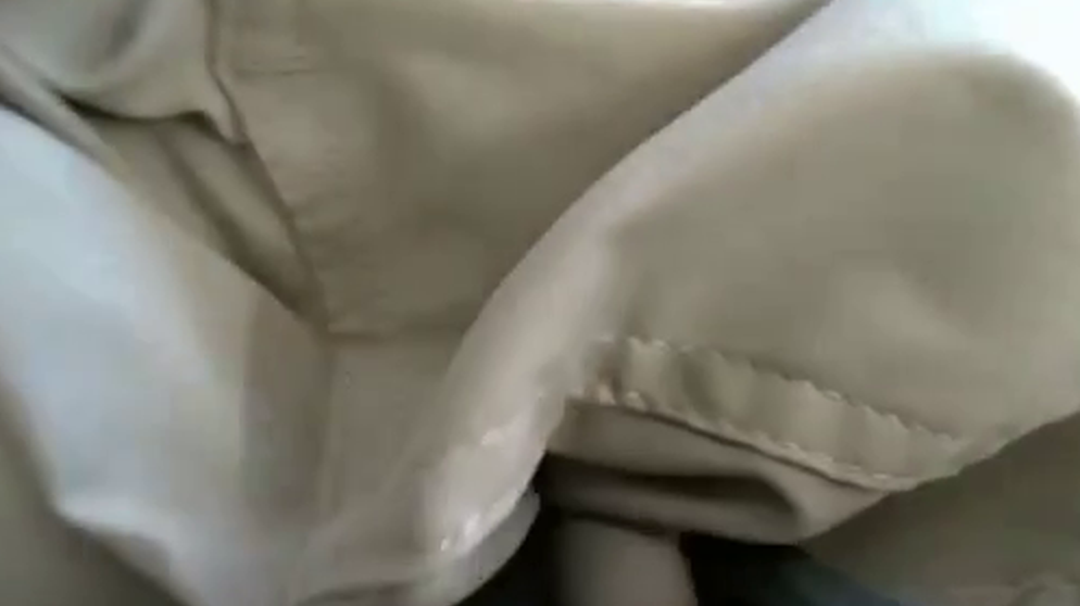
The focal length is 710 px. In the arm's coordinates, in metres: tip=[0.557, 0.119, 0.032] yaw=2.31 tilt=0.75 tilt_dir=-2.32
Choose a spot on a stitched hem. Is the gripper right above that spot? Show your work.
Stitched hem: at (757, 407)
Where the gripper would land: (593, 485)
Error right in the image ≈ 0.018 m
Error up in the image ≈ 0.002 m
Image right, in the arm's axes = (cos(yaw), sin(yaw)) = (cos(2.31), sin(2.31)) = (-0.674, 0.739)
Image up, in the arm's axes = (-sin(yaw), cos(yaw)) = (-0.739, -0.674)
Move = error right · image right + error up · image up = 0.018 · (-0.674, 0.739) + 0.002 · (-0.739, -0.674) = (-0.014, 0.012) m
Goal = tip + move = (0.557, 0.119) + (-0.014, 0.012) = (0.543, 0.131) m
Distance to move = √((-0.014)² + 0.012²) = 0.018 m
Lined up (within 0.02 m)? 0.018 < 0.02, so yes
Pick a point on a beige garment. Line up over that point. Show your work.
Beige garment: at (616, 591)
Where the gripper would land: (593, 485)
Error right in the image ≈ 0.002 m
Error up in the image ≈ -0.017 m
Image right, in the arm's axes = (cos(yaw), sin(yaw)) = (cos(2.31), sin(2.31)) = (-0.674, 0.739)
Image up, in the arm's axes = (-sin(yaw), cos(yaw)) = (-0.739, -0.674)
Move = error right · image right + error up · image up = 0.002 · (-0.674, 0.739) + (-0.017) · (-0.739, -0.674) = (0.011, 0.013) m
Goal = tip + move = (0.557, 0.119) + (0.011, 0.013) = (0.568, 0.132) m
Distance to move = √(0.011² + 0.013²) = 0.017 m
Lined up before the move (within 0.02 m)? 0.017 < 0.02, so yes
